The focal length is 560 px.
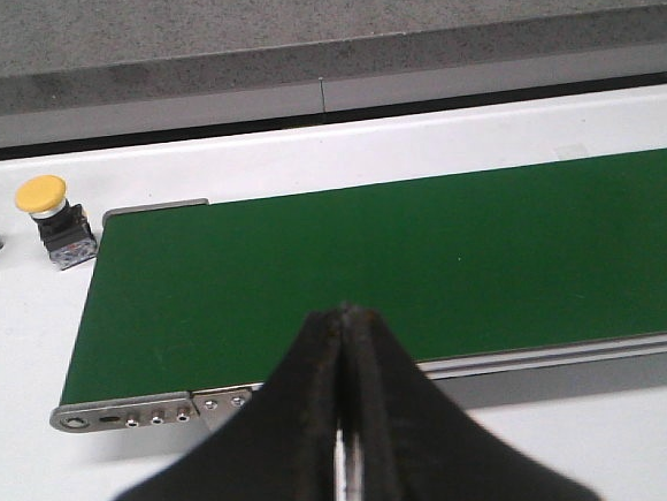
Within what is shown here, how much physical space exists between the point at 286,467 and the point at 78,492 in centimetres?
35.9

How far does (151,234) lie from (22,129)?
260 mm

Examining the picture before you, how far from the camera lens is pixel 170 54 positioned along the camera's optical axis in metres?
0.51

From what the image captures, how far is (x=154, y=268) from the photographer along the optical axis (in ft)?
1.27

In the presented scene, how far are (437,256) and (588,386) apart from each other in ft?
0.43

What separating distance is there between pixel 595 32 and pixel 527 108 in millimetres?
91

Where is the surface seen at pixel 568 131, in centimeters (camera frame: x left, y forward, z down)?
(-22.9, 54.4, -11.5)

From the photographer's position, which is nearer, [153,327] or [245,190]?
[153,327]

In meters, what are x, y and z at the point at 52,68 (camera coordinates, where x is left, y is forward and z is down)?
(0.253, 0.506, -0.164)

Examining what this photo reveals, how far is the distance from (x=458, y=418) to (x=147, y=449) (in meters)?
0.35

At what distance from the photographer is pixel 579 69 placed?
1.841 ft

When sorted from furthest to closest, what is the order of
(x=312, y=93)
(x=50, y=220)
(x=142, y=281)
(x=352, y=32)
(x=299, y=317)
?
(x=312, y=93)
(x=352, y=32)
(x=50, y=220)
(x=142, y=281)
(x=299, y=317)

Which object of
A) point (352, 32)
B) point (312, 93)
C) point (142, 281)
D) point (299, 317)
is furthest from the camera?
point (312, 93)

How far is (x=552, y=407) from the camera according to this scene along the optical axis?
375mm

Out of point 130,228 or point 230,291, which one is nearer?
point 230,291

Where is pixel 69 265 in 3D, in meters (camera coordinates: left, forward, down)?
(0.222, 0.482, 0.012)

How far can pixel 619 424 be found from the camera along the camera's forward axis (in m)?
0.36

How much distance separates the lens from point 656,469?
34.5 cm

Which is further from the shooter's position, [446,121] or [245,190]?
[446,121]

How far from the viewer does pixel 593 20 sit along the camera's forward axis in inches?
19.98

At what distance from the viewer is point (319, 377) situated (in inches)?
3.50

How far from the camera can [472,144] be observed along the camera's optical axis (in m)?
0.54
